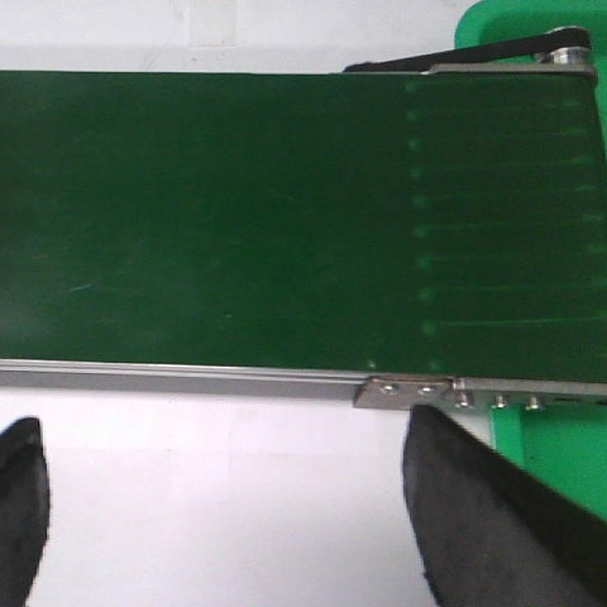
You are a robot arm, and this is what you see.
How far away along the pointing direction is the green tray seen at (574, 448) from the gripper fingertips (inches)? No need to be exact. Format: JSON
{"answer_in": 6}
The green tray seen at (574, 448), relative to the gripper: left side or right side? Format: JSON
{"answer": "right"}
